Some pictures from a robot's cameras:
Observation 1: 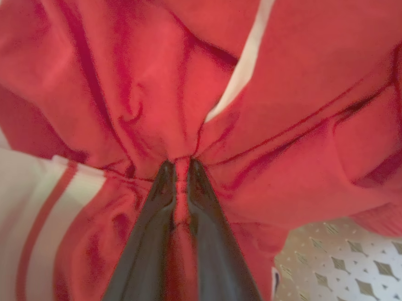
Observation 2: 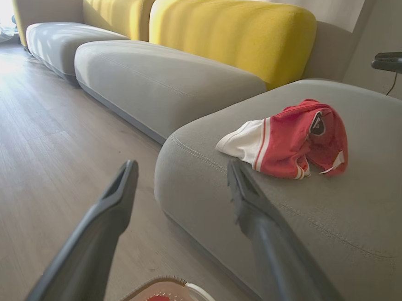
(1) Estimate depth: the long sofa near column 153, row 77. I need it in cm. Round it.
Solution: 94cm
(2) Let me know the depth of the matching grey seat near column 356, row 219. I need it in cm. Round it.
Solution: 39cm
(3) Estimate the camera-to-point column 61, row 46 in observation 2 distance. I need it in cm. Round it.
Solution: 147cm
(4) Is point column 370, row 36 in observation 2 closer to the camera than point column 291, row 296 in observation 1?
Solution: nope
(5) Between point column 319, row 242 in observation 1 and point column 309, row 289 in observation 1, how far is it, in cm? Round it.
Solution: 5cm
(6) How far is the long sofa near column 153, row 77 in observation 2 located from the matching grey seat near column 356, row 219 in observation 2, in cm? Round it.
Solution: 84cm
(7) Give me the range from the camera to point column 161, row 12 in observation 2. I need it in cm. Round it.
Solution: 155cm
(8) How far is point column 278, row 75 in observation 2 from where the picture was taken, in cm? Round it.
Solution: 114cm
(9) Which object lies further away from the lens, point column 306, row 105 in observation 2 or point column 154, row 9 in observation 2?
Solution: point column 154, row 9 in observation 2
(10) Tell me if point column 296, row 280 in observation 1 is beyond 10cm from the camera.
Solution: yep
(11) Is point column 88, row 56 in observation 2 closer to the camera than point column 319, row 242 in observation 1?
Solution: nope
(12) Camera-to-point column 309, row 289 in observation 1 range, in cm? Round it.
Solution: 22cm
